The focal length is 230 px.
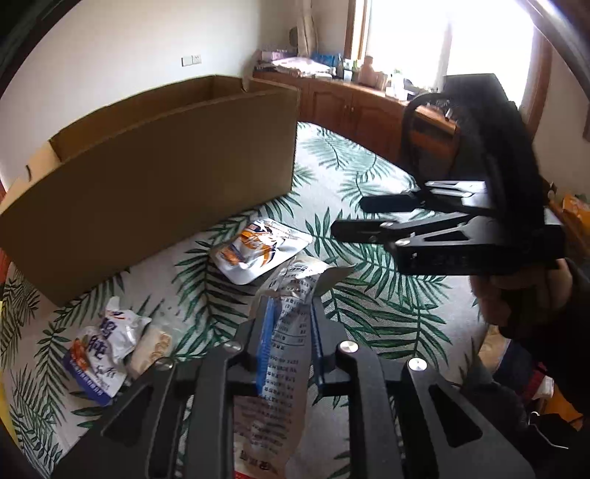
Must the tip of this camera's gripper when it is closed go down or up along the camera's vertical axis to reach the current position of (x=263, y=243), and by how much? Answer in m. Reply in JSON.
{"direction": "up", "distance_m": 0.036}

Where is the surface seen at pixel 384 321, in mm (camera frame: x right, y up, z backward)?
(74, -63, -168)

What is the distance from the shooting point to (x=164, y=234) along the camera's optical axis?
0.616 ft

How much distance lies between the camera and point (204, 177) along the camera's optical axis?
0.584 ft

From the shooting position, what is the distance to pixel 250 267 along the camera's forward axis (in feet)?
0.575

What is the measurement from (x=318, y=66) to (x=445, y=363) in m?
1.889

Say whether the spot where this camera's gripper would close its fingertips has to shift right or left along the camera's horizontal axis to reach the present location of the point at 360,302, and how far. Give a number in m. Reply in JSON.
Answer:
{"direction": "right", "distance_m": 0.057}

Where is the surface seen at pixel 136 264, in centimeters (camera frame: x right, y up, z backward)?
(-15.5, -1.9, -18.4)

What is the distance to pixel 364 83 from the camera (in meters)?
1.233

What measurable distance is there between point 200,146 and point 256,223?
0.086 meters

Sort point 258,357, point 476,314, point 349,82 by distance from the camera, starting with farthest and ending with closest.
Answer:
1. point 349,82
2. point 476,314
3. point 258,357

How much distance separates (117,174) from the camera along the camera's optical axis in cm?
12.0

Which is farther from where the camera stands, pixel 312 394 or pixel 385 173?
pixel 385 173

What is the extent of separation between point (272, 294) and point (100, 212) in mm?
147

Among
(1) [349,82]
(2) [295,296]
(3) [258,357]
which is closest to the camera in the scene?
(3) [258,357]

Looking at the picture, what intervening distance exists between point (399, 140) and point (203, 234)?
4.017ft

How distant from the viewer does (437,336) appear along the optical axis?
15.7cm

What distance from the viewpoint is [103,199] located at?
4.82 inches

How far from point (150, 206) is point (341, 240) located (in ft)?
0.515

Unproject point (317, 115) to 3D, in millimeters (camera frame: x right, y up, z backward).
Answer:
(176, 927, -1431)

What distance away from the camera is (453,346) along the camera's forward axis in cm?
14.9

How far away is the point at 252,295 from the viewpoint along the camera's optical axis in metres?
0.178

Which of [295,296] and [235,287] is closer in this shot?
[295,296]

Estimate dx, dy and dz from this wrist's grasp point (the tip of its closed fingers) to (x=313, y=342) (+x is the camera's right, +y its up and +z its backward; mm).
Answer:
(8, -5, 45)

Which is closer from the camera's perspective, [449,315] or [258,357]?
[258,357]

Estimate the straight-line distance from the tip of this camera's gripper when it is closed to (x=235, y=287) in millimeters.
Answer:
70

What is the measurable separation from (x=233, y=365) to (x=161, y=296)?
13.5 cm
